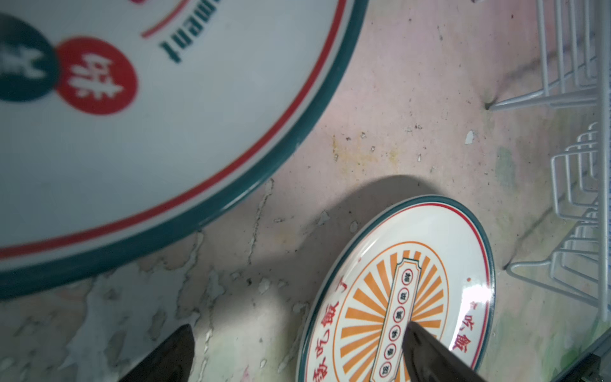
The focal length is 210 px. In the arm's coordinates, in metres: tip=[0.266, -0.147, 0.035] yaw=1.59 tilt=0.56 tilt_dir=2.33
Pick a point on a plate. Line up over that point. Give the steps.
Plate: pixel (412, 269)
Spot straight below the gripper: (274, 302)
Error right in the image ~ 0.102 m
Error up in the image ~ 0.003 m
Image right, in the arm's axes = (cos(yaw), sin(yaw)) = (cos(1.59), sin(1.59)) = (-0.019, 1.000)
Image up, in the arm's axes = (-sin(yaw), cos(yaw)) = (-1.000, -0.019)
Move = error right * image right + error up * image up = 0.102 * (-0.019, 1.000) + 0.003 * (-1.000, -0.019) = (-0.005, 0.102) m
New position = tip + move = (0.266, -0.147) + (-0.005, 0.102) = (0.261, -0.045) m
Length of the move = sqrt((-0.005)**2 + 0.102**2) = 0.102 m
Lined up before the move (within 0.02 m)? 0.102 >= 0.02, so no
